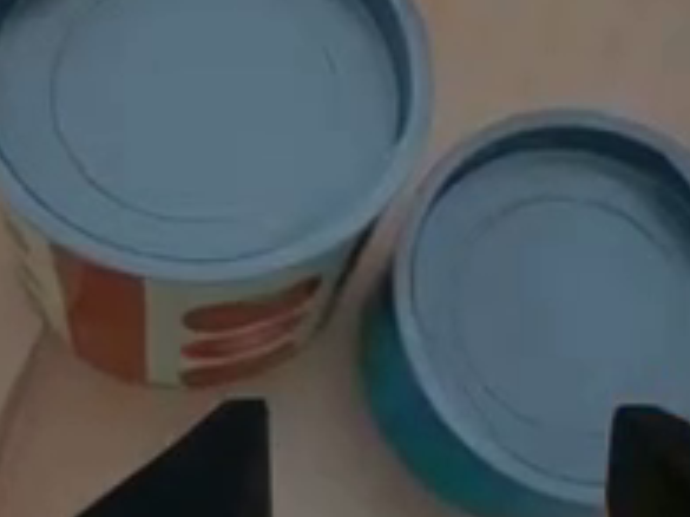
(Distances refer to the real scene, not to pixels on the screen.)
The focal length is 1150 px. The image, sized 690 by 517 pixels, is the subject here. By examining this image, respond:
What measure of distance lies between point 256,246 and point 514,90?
3.74 inches

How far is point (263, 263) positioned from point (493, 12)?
10.9cm

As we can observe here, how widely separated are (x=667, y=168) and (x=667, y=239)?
0.040 feet

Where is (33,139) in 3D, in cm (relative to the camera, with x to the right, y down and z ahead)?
(-4.2, -1.6, 15.6)

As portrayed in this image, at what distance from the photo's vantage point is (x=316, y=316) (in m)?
0.193

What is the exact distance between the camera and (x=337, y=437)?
202 mm

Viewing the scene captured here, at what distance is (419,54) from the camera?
163 millimetres

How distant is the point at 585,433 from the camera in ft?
0.598

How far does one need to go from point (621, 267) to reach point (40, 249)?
0.095 meters

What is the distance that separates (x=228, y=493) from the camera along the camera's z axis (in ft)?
0.274

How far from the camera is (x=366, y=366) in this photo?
20.0 centimetres

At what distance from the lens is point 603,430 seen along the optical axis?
183 millimetres

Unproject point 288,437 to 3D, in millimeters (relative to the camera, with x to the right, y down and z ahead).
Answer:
(-10, 31, 201)

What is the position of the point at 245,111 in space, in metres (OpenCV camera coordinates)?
(-0.014, -0.021, 0.165)

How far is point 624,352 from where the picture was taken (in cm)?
18.8

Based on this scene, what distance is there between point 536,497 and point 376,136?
2.40 inches

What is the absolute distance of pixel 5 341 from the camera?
0.199 meters
